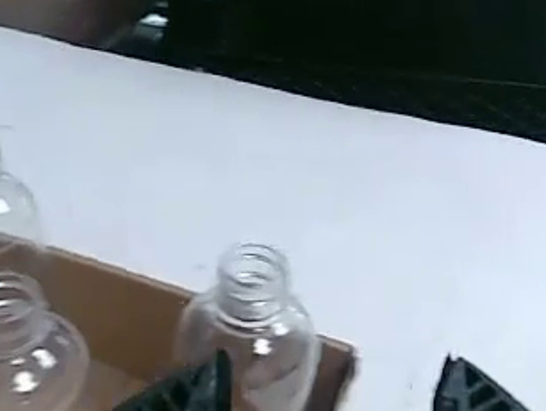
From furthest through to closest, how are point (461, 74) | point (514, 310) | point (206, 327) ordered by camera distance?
point (461, 74)
point (514, 310)
point (206, 327)

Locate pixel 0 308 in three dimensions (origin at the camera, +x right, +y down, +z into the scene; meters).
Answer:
(-0.074, 0.028, 0.219)

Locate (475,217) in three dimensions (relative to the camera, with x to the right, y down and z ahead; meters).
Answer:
(0.117, 0.007, 0.461)

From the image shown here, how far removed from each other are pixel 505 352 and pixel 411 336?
4.5 centimetres

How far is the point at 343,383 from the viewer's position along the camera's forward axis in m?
0.30

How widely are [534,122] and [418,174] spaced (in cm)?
32.1

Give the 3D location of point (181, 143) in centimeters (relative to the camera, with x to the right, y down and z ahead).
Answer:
(-5.6, -3.7, 49.0)

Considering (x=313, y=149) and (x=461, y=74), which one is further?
(x=461, y=74)

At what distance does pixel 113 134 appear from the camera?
48.7 centimetres

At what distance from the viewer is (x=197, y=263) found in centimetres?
40.2

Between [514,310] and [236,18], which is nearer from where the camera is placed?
[514,310]

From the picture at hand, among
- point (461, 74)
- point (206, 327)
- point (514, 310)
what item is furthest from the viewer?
point (461, 74)

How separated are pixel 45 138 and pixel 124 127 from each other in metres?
0.05

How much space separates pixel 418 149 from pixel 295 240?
12.9 cm

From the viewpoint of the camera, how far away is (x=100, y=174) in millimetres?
452

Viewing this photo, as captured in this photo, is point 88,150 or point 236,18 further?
point 236,18

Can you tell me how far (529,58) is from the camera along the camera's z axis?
0.73 m

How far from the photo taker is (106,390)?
320 mm

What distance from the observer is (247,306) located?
23.0 cm

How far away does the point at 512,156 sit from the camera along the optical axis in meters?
0.52

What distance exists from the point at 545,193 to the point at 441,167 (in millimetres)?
64

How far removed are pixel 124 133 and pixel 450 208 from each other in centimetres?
20.0

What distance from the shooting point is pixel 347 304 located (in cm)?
39.2
